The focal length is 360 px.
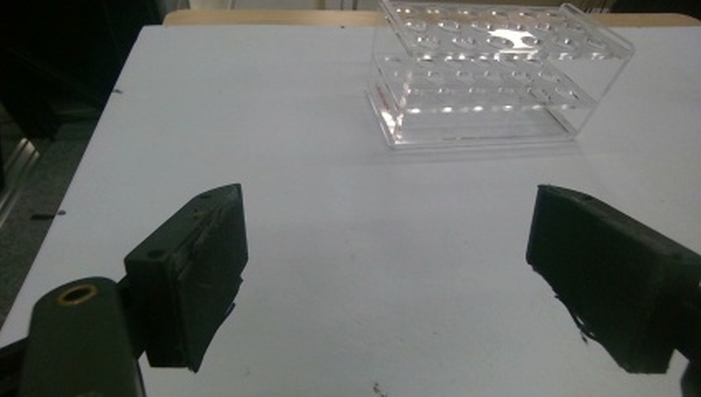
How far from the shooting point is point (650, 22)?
55.2 cm

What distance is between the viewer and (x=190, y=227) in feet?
0.240

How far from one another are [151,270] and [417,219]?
16.7 centimetres

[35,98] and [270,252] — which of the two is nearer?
[270,252]

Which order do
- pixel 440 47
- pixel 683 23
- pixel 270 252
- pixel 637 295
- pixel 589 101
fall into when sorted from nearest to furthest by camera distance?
pixel 637 295 → pixel 270 252 → pixel 440 47 → pixel 589 101 → pixel 683 23

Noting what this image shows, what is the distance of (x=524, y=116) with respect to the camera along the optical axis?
0.276 m

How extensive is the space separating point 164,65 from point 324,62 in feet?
0.461

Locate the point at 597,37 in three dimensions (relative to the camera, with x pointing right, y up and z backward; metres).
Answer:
(0.170, 0.111, -0.245)

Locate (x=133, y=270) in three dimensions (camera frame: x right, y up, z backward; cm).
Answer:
(-3.8, -1.3, -6.3)

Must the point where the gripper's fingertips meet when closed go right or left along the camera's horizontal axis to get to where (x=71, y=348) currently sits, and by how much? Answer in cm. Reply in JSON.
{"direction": "left", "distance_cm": 4.9}

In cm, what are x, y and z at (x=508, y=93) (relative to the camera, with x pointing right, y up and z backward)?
(10.8, 7.2, -24.4)

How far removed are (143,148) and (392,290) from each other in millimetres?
184

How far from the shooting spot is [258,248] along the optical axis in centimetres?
18.8

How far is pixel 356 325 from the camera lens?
0.164 meters

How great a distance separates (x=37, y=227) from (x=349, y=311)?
1114 millimetres

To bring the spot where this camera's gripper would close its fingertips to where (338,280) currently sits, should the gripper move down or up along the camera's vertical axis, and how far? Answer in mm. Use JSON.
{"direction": "down", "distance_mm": 39}

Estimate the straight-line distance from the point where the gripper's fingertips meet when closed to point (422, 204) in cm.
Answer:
11.5

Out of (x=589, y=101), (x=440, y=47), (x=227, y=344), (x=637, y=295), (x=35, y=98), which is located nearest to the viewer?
(x=637, y=295)

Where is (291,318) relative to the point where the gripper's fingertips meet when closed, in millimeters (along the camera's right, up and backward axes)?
(-37, -53, -52)

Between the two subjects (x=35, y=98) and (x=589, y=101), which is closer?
(x=589, y=101)

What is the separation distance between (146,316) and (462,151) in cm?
23.5

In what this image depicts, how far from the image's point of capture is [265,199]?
0.212 meters

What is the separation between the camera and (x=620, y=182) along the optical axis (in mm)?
252

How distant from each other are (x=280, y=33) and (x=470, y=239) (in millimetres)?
292

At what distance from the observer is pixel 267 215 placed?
0.204 m

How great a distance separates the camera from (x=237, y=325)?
0.159 meters
